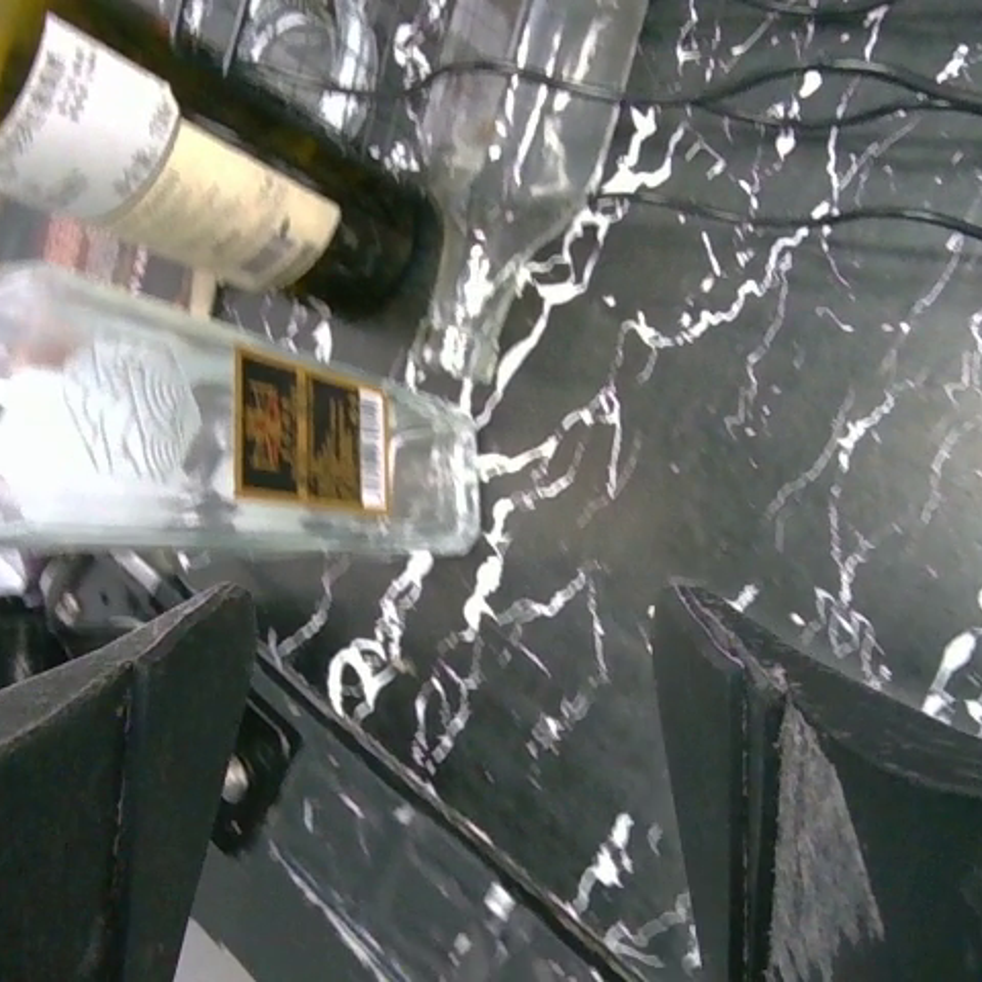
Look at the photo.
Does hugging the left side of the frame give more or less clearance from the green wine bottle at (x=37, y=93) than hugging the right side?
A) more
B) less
B
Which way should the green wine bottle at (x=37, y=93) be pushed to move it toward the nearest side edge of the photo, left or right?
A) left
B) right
A
